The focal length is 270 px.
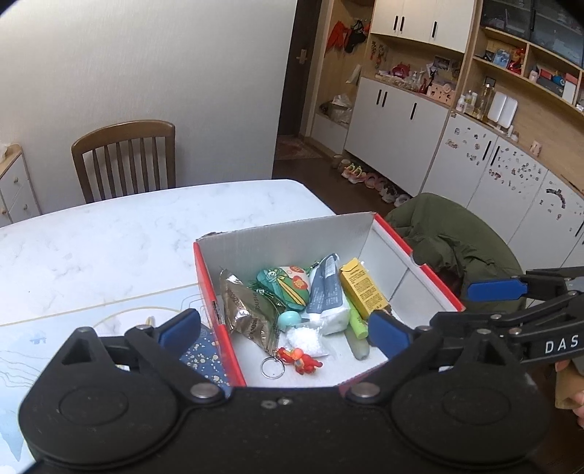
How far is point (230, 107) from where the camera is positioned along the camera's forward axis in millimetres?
1139

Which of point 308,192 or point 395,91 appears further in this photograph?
point 395,91

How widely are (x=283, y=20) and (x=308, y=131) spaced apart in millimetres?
2150

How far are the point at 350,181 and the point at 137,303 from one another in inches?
93.00

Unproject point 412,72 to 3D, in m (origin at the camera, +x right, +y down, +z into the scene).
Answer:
(1.163, -1.627, 1.925)

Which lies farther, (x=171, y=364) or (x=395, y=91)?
(x=395, y=91)

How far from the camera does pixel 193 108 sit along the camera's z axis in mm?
1058

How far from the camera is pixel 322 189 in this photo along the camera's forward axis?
227.5 centimetres

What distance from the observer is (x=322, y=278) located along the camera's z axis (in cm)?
38.9

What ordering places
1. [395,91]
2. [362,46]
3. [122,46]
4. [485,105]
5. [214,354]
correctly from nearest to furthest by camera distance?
1. [214,354]
2. [122,46]
3. [485,105]
4. [395,91]
5. [362,46]

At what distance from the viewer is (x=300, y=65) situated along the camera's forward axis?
254.3cm

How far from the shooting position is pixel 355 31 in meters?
2.201

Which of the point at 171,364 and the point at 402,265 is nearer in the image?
the point at 171,364

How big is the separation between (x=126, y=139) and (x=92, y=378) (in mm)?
1141

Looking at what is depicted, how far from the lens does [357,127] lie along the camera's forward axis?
93.50 inches

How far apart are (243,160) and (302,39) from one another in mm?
2110

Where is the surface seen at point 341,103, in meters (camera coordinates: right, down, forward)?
(0.571, -1.525, 2.525)

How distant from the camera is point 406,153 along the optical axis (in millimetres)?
1969

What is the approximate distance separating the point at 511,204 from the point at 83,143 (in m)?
2.278

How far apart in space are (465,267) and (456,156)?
1354mm

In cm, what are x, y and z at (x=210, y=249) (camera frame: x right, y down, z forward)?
(-9.5, 0.1, 32.8)

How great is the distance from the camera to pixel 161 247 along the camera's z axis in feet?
1.457

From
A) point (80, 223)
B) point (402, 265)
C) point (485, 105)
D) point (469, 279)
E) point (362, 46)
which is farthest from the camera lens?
point (362, 46)
